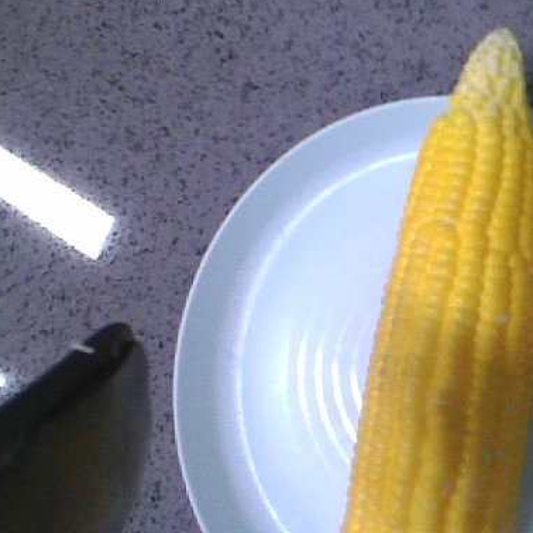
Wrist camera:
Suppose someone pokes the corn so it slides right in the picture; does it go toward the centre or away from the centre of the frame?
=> away from the centre
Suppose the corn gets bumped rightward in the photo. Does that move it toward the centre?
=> no
